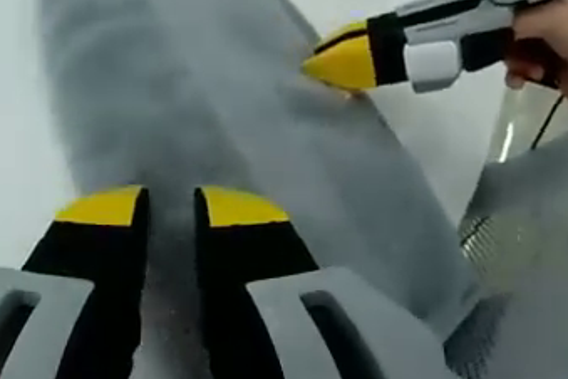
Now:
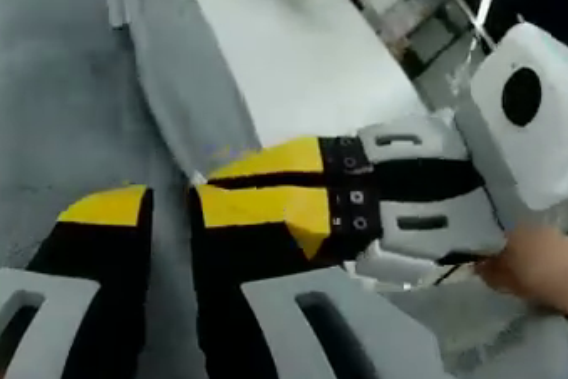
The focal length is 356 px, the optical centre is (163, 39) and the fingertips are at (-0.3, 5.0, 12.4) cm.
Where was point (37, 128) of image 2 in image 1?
[113, 92]
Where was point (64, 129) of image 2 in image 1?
[138, 89]
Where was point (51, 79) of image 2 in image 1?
[117, 50]
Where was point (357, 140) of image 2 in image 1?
[394, 12]
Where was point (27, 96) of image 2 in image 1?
[97, 70]
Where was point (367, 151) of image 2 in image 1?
[398, 14]
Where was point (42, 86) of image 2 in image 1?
[110, 57]
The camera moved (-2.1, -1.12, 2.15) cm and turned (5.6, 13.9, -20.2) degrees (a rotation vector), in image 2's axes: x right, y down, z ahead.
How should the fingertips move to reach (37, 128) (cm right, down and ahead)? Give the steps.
In image 1: (113, 92)
Lens distortion: too large to triangulate
Depth ≈ 13.7 cm
Right of the camera ≈ -5.2 cm
Down from the camera ≈ 3.7 cm
Offset = (right, down, depth) − fingertips = (-5.2, 3.7, 13.7) − (-0.3, 5.0, 12.4) = (-4.9, -1.3, 1.3) cm
Between the fingers? maybe
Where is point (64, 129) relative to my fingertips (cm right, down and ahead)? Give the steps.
In image 1: (138, 89)
Lens distortion: too large to triangulate
Depth ≈ 14.2 cm
Right of the camera ≈ -4.2 cm
Down from the camera ≈ 3.8 cm
Offset = (right, down, depth) − fingertips = (-4.2, 3.8, 14.2) − (-0.3, 5.0, 12.4) = (-3.9, -1.2, 1.8) cm
Between the fingers? no
